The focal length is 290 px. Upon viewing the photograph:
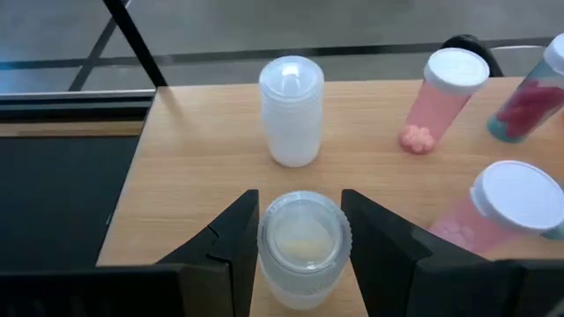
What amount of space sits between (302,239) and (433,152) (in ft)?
0.430

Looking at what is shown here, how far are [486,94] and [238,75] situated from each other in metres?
1.412

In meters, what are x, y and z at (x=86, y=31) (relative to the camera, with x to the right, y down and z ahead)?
(-1.247, -0.817, 1.825)

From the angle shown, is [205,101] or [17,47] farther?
[17,47]

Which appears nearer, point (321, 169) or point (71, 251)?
point (321, 169)

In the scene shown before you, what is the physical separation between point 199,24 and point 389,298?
199.9 centimetres

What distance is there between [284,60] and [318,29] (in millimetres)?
1687

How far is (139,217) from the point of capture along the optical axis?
171mm

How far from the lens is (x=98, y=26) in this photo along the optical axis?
1.845m

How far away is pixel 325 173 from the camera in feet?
0.583

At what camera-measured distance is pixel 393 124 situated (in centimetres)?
19.3

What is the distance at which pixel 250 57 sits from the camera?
5.160 feet

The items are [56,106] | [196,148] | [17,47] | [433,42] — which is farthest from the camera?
[17,47]

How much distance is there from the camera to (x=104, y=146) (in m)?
0.260

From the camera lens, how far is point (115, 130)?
0.879ft

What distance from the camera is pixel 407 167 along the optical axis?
0.576ft

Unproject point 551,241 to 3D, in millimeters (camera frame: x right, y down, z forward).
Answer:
(140, 43, 147)
